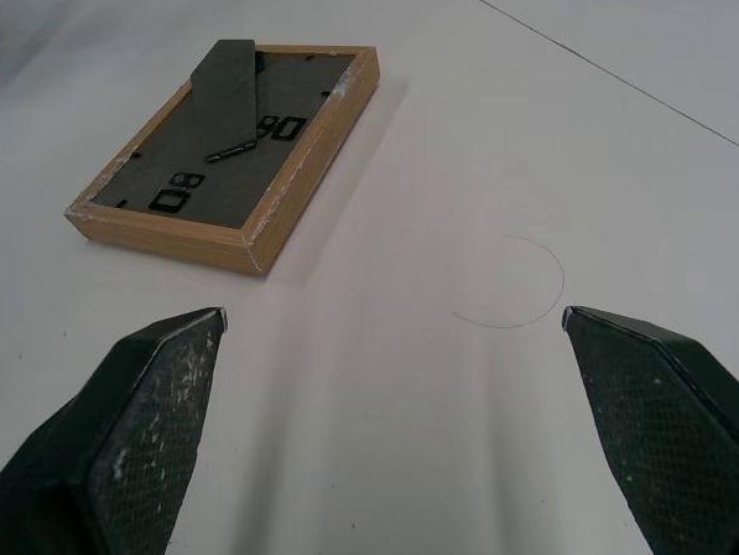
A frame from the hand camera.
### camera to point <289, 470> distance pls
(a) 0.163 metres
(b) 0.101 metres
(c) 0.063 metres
a

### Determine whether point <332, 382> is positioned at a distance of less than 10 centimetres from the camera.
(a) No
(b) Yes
a

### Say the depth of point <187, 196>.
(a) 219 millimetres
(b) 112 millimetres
a

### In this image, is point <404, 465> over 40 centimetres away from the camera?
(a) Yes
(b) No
b

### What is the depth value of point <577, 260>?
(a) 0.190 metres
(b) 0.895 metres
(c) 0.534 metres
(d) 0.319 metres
a

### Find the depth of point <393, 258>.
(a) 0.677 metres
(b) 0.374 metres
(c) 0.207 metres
c

